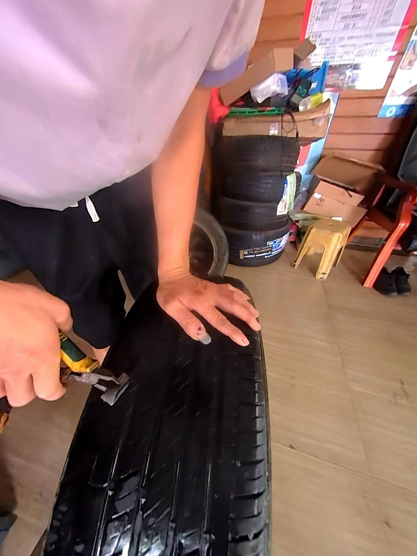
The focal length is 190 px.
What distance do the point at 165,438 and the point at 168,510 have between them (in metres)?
0.05

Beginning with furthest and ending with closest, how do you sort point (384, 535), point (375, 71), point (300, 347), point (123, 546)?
point (375, 71), point (300, 347), point (384, 535), point (123, 546)

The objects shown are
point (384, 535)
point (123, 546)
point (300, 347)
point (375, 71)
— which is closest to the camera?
point (123, 546)

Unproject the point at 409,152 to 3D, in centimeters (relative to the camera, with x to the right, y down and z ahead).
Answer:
(122.2, -76.3, 115.0)

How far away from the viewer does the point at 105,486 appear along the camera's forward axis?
181mm

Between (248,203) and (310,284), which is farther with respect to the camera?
(310,284)

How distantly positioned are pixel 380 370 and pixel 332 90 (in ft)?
5.64

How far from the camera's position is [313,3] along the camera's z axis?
107.2cm

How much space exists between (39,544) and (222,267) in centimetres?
113.8

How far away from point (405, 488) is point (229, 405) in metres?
0.88

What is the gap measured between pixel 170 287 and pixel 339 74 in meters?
1.84

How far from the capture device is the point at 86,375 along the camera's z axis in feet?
0.70

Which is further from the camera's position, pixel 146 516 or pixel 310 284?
pixel 310 284

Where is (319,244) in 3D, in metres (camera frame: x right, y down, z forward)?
(0.790, -0.235, 1.339)

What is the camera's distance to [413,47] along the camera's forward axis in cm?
103.5

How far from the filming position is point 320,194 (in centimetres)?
148.5

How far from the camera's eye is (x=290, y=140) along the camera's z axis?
109.0cm

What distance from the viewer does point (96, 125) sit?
0.16 m

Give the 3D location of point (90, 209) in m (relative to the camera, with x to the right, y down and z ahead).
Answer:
(-0.225, -0.130, 0.360)

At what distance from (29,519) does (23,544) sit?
43 mm

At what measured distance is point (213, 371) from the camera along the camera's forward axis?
23.7 cm

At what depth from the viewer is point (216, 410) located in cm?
21.3

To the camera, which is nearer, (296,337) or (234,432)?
(234,432)
